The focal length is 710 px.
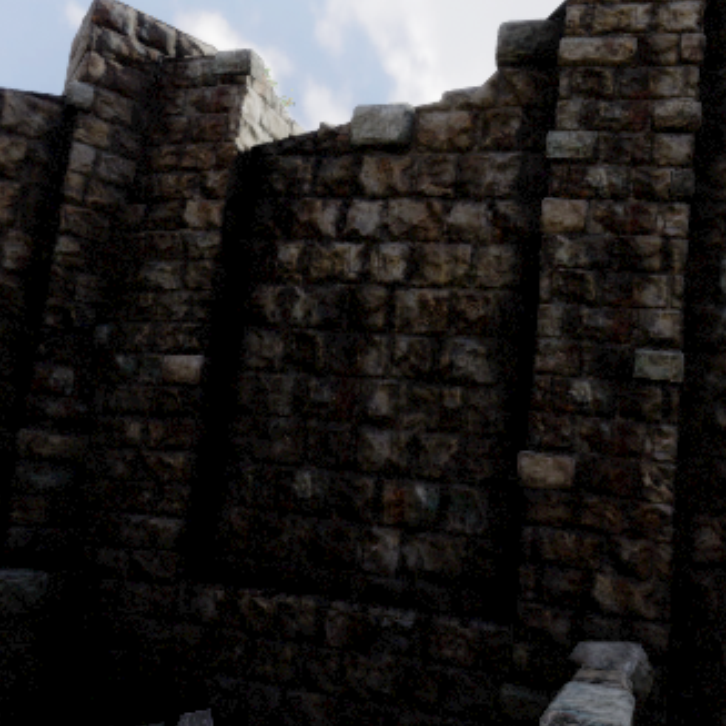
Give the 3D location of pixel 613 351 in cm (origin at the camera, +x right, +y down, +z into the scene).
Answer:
(222, -10, 596)

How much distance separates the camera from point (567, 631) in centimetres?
574

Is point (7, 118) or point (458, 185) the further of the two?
point (7, 118)

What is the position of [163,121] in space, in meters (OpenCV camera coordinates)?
(-2.10, -2.66, 8.51)

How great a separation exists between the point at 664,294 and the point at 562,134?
182 cm

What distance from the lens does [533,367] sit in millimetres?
6246

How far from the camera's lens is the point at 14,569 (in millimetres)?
7397

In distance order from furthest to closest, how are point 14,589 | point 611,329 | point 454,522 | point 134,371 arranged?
1. point 134,371
2. point 14,589
3. point 454,522
4. point 611,329

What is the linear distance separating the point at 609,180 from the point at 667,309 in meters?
1.33

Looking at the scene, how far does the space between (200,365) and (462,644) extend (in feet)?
12.5

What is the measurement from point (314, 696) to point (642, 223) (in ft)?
17.3

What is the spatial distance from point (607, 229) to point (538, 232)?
78cm

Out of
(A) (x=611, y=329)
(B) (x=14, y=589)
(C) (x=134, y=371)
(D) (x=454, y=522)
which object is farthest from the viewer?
(C) (x=134, y=371)

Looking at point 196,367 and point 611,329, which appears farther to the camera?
point 196,367

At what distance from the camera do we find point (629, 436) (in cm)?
579

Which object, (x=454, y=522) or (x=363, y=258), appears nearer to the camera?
(x=454, y=522)

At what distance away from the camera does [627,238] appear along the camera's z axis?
6077mm

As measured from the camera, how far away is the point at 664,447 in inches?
223

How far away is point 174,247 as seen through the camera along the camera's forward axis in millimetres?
8108

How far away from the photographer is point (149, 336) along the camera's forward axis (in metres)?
8.05

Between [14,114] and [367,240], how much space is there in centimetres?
387

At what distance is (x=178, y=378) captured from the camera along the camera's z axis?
7.73m

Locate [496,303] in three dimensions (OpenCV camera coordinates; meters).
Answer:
(1.33, -0.58, 6.83)
